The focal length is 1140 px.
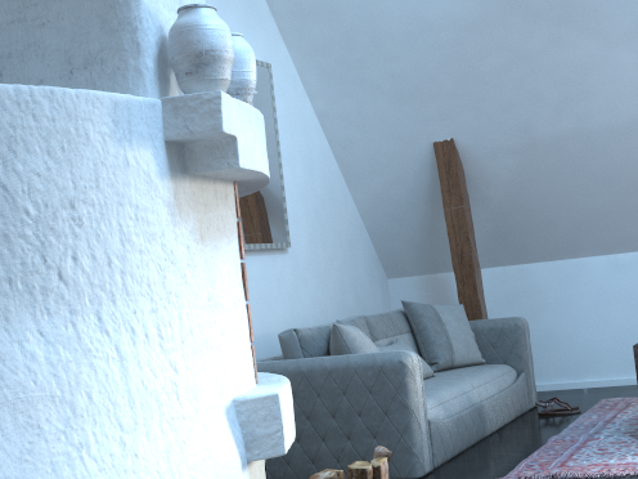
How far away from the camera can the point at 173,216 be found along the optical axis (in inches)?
137

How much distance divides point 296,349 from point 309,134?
7.49 feet

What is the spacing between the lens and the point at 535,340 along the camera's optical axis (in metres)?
8.40

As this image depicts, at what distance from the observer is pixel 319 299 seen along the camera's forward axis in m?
7.70

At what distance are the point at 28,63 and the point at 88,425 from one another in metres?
1.26

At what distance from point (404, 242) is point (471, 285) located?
0.82 meters

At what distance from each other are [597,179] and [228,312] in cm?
461

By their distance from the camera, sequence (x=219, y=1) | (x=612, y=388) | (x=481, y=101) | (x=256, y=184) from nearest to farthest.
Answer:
1. (x=256, y=184)
2. (x=219, y=1)
3. (x=481, y=101)
4. (x=612, y=388)

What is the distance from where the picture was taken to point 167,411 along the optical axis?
10.6 ft

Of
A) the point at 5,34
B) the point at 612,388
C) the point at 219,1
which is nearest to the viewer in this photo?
the point at 5,34

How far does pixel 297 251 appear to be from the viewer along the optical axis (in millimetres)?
7475

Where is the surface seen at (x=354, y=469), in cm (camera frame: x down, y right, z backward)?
(74, 11, -367)

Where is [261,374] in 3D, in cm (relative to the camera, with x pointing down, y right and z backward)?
(53, -22, -453)

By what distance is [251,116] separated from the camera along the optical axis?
3.77 meters

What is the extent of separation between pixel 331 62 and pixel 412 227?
4.88 ft

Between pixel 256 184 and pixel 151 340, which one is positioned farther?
pixel 256 184

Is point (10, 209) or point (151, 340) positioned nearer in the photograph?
point (10, 209)

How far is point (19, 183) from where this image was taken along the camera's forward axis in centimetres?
301

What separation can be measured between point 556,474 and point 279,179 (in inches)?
116

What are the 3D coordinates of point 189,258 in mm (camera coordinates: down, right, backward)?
(57, -394, -3533)

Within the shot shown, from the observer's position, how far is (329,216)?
26.3 feet

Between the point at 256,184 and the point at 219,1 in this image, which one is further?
the point at 219,1

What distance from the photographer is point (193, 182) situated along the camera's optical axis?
11.9 ft
